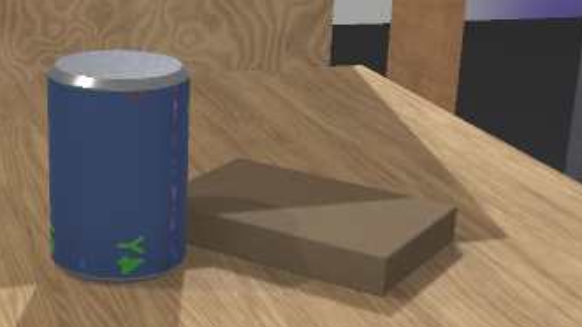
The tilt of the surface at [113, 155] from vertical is 0 deg.
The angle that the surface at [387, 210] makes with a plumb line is 90 deg.
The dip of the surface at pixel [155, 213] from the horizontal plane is 90 deg.
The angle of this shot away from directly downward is 72 deg.
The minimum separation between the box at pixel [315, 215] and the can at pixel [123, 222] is 0.004 metres.
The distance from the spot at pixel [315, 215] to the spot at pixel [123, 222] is 0.118 metres.
